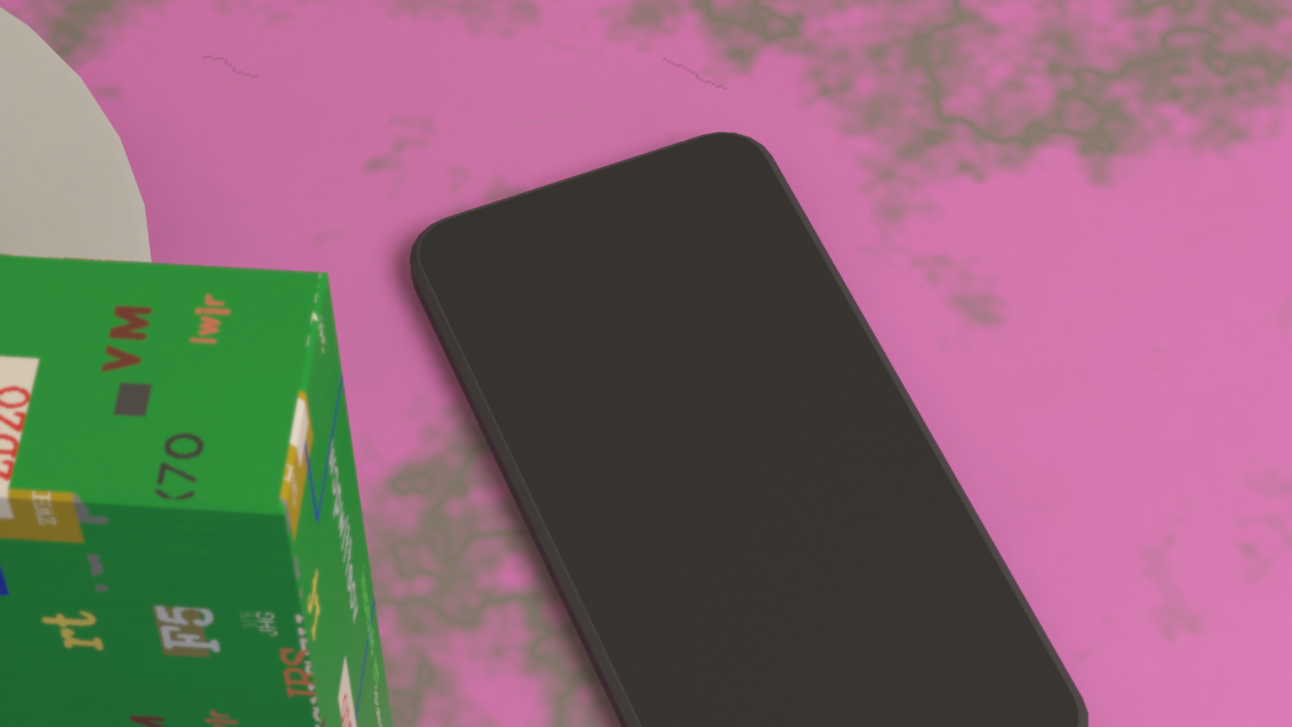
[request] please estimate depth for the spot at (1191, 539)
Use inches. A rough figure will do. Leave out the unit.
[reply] 25
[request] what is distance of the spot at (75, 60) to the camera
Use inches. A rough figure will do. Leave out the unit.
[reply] 28
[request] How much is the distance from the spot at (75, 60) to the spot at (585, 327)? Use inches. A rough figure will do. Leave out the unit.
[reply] 5
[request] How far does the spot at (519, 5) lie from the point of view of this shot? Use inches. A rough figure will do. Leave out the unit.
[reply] 28
